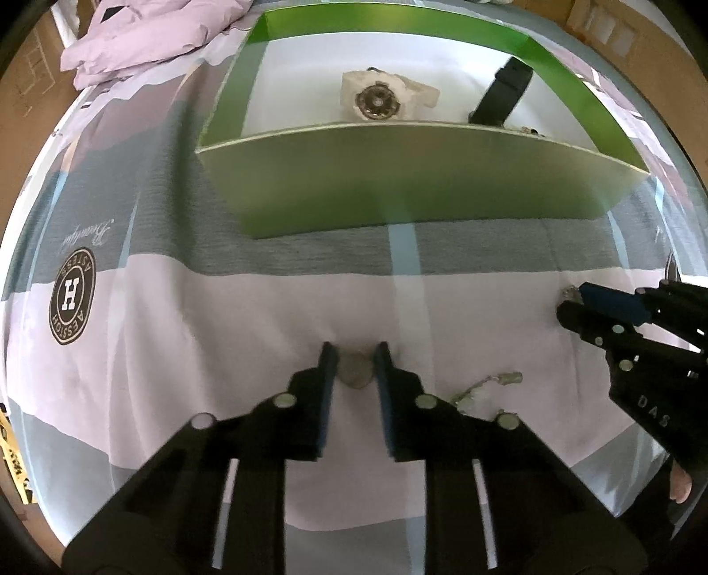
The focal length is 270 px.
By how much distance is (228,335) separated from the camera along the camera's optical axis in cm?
12.6

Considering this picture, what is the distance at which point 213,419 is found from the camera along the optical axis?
0.224ft

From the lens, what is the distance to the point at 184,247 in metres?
0.135

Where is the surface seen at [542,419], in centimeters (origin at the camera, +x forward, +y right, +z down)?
(11.2, 10.7, 7.9)

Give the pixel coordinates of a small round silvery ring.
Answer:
[354, 374]

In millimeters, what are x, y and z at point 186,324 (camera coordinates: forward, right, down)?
(116, -84, 22)

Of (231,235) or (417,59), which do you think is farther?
(417,59)

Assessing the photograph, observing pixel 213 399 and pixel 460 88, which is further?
pixel 460 88

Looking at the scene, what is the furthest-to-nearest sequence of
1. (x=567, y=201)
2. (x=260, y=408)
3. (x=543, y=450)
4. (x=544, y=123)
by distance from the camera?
(x=544, y=123) → (x=567, y=201) → (x=260, y=408) → (x=543, y=450)

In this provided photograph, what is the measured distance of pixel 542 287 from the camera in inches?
5.42

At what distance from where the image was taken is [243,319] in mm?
129

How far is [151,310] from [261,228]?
0.074 m

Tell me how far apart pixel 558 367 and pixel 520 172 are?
0.113 meters

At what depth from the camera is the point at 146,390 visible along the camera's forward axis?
10.1 centimetres

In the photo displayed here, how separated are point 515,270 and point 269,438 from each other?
0.493 feet

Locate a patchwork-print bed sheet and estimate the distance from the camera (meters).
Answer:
(176, 354), 0.111 meters

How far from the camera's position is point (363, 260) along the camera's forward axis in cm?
14.1

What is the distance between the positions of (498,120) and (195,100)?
0.879 feet

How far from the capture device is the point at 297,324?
129 millimetres
